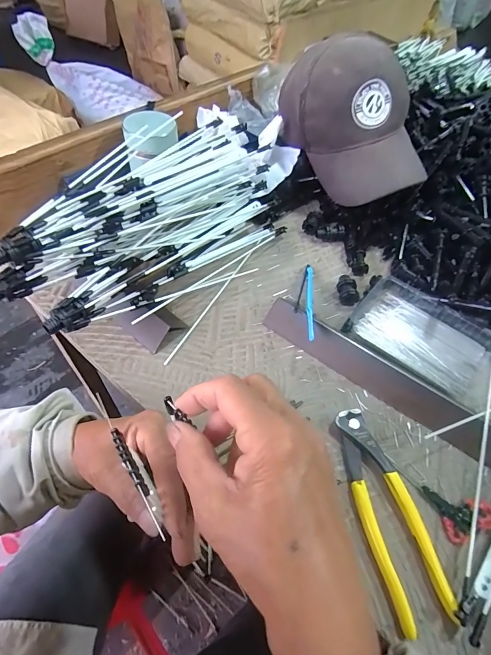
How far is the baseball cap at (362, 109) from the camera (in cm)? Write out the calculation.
Edge pixels: (329, 37), (364, 205)
Real size across the line of sight ≈ 22.8 cm
Size in the image = √((364 - 329)² + (205 - 37)²) = 172 px
Focal length ≈ 360 px
Depth = focal length × real size / size in the image = 360 × 22.8 / 172 = 47.7 cm
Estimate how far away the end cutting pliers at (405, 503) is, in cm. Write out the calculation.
Edge pixels: (335, 419), (417, 633)
Real size across the line of sight ≈ 19.1 cm
Size in the image = √((417 - 335)² + (633 - 419)²) = 229 px
Depth = focal length × real size / size in the image = 360 × 19.1 / 229 = 30.0 cm
